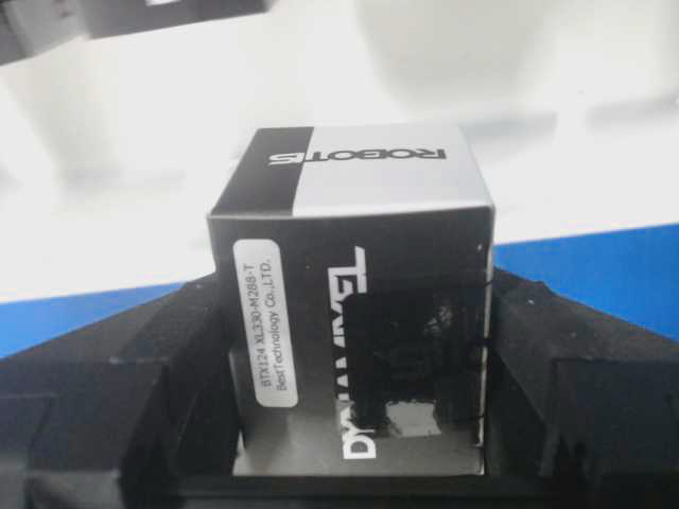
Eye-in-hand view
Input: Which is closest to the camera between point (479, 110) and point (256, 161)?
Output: Point (256, 161).
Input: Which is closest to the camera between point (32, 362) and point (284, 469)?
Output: Point (32, 362).
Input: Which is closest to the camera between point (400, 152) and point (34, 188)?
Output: Point (400, 152).
